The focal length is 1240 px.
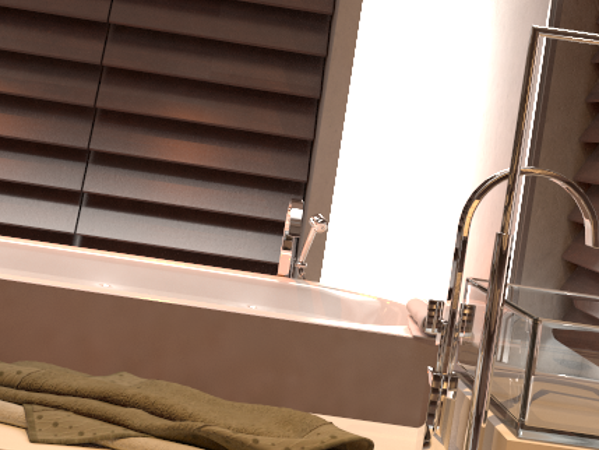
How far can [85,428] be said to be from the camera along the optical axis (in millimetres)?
1310

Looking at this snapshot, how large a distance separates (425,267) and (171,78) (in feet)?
4.98

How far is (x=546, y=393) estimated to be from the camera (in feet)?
4.22

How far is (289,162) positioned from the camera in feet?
18.2

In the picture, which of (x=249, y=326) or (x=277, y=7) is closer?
(x=249, y=326)

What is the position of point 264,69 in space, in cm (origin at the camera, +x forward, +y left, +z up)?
(552, 16, 70)

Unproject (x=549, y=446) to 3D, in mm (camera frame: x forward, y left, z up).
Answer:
(1286, -254, -224)

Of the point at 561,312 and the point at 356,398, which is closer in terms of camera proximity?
the point at 561,312

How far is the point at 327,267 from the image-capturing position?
593cm

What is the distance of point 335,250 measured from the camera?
5.93 meters

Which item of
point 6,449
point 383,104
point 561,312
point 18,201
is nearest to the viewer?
point 6,449

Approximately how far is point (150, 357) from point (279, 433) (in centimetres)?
182

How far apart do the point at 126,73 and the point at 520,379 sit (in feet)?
14.5

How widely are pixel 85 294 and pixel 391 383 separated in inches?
31.4

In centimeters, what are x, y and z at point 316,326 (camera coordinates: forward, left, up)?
(314, -4, -25)

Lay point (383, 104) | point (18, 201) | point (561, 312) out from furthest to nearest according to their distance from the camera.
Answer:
point (383, 104)
point (18, 201)
point (561, 312)

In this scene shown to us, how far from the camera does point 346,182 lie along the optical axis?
5.90 meters

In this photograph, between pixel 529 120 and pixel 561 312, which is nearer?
pixel 561 312

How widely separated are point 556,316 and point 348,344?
1552 mm

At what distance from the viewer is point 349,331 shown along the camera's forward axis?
3.15 meters

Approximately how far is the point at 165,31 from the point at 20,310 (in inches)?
102

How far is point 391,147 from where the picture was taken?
5.90 m

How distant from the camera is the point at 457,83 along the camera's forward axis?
590 cm
